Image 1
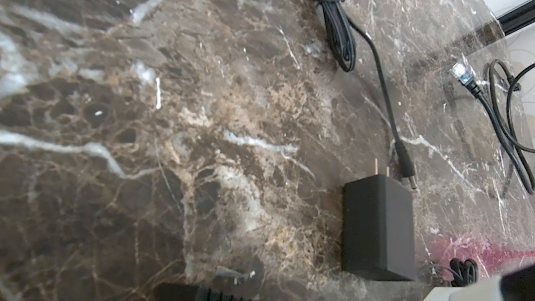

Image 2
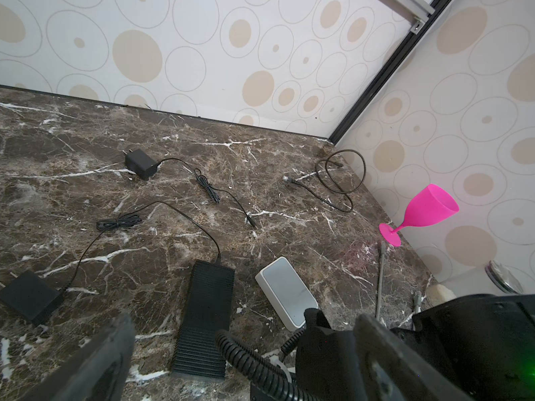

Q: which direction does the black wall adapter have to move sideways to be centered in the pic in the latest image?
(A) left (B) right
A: B
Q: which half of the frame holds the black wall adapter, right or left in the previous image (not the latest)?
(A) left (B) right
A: B
